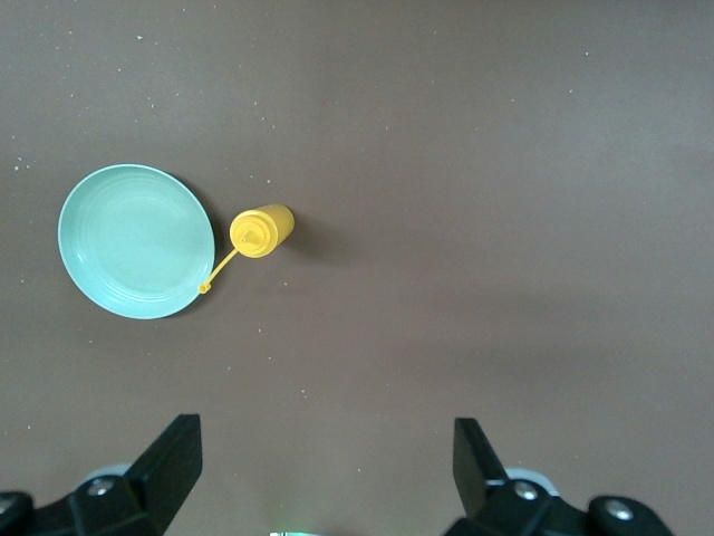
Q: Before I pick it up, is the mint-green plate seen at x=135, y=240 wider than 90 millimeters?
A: Yes.
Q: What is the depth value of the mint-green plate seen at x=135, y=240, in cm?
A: 56.3 centimeters, roughly.
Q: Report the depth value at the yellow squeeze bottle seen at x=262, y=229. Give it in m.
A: It's roughly 0.418 meters from the lens.
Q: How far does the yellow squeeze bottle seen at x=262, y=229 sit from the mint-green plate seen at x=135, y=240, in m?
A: I get 0.247 meters.
